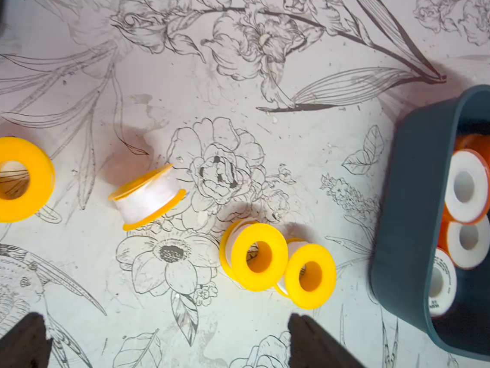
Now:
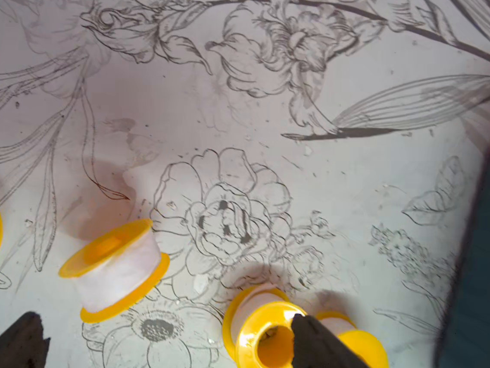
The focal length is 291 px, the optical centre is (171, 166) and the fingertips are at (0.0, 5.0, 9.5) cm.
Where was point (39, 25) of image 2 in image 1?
[79, 23]
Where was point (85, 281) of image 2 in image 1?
[129, 200]
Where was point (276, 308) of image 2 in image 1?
[259, 226]
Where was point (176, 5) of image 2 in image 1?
[179, 12]
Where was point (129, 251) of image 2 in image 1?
[161, 178]
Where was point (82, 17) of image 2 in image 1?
[111, 18]
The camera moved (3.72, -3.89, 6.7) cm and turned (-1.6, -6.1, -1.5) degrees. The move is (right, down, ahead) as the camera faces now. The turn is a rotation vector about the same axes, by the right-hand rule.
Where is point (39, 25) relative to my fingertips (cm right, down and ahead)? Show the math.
Match in image 1: (79, 23)
Lens distortion: small
Without the rotation = (79, 23) rotated by (1.6, 6.1, 1.5) degrees = (115, 15)
Shift in x = 115 − 39 = 76 px
Pixels from centre = 115 − 171 = -56 px
Depth = (focal length × move right − pixels from centre × move ahead) / shift = (291 × 3.72 − (-56) × 6.7) / 76 = (1082.52 − (-375.2)) / 76 = 1457.72 / 76 = 19.2 cm
Right of the camera ≈ -8.7 cm
Down from the camera ≈ -8.7 cm
From the fingertips = (right, down, depth) − fingertips = (-8.7, -8.7, 19.2) − (0.0, 5.0, 9.5) = (-8.7, -13.7, 9.7) cm
Between the fingers? no
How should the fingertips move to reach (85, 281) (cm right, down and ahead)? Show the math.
Match in image 1: (129, 200)
Lens distortion: small
Without the rotation = (129, 200) rotated by (1.6, 6.1, 1.5) degrees = (160, 191)
Shift in y = 191 − 281 = -90 px
Pixels from centre = 191 − 166 = 25 px
Depth = (focal length × move down − pixels from centre × move ahead) / shift = (291 × (-3.89) − 25 × 6.7) / (-90) = (-1131.99 − 167.5) / (-90) = -1299.49 / (-90) = 14.4 cm
Right of the camera ≈ -4.2 cm
Down from the camera ≈ 5.3 cm
From the fingertips = (right, down, depth) − fingertips = (-4.2, 5.3, 14.4) − (0.0, 5.0, 9.5) = (-4.2, 0.3, 4.9) cm
Between the fingers? no
